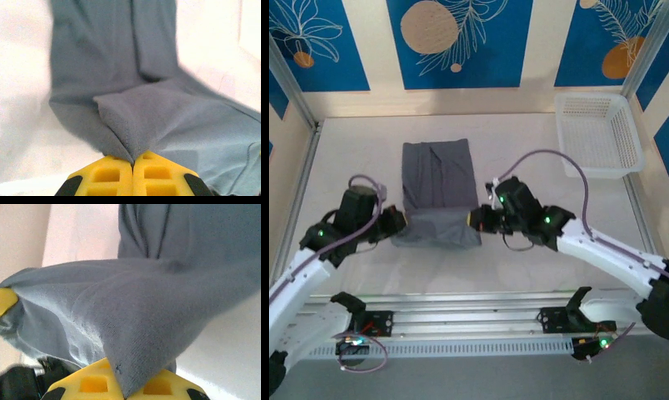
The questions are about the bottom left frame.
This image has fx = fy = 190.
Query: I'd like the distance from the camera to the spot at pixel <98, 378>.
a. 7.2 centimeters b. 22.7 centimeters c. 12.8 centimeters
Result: a
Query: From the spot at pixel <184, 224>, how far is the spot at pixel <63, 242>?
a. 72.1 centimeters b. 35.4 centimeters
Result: b
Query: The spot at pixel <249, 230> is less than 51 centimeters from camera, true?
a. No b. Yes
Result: b
